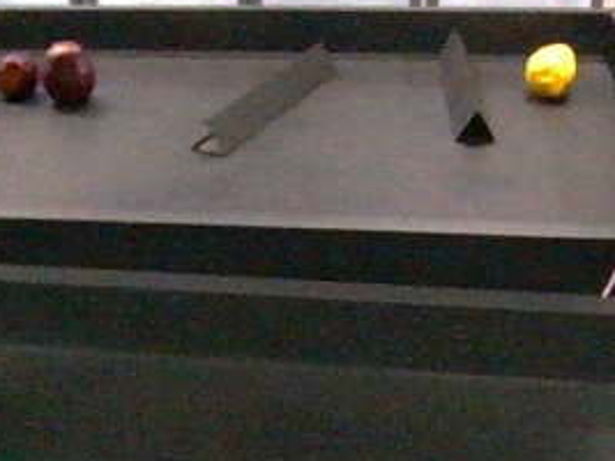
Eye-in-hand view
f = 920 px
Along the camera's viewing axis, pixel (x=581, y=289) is eighty-four centimetres out.
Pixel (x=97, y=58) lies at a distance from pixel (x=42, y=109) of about twenty-three centimetres.
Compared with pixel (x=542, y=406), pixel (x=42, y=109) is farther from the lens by sixty centimetres.
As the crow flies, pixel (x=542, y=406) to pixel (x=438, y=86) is seventy-four centimetres.
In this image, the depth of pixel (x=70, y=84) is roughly one hundred thirty-two centimetres.
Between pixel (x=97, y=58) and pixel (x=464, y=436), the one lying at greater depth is pixel (x=97, y=58).
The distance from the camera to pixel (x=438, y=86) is one hundred thirty-eight centimetres.
